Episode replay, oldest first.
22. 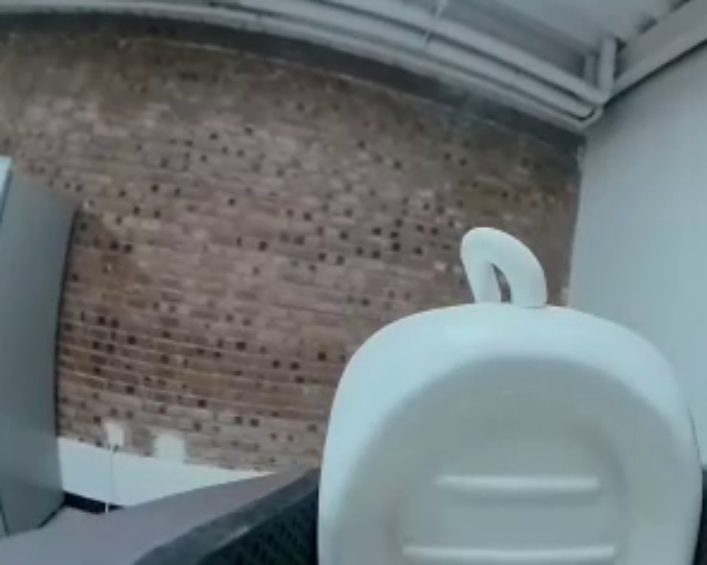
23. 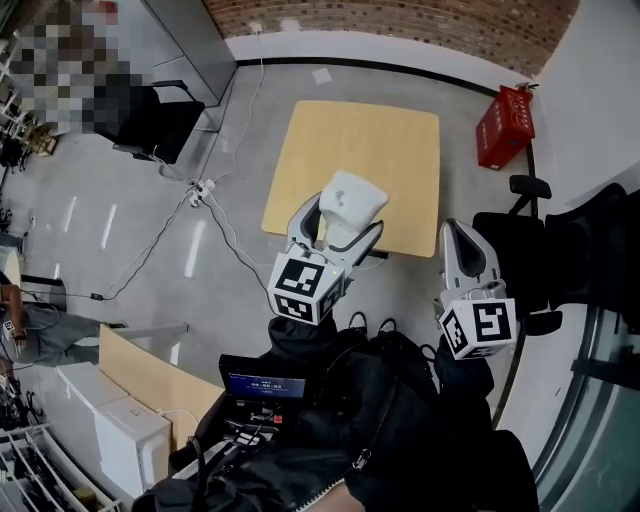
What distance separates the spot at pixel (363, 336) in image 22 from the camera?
172 cm
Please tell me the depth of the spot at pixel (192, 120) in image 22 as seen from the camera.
170 cm
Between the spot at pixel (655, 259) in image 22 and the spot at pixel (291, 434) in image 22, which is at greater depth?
the spot at pixel (291, 434) in image 22
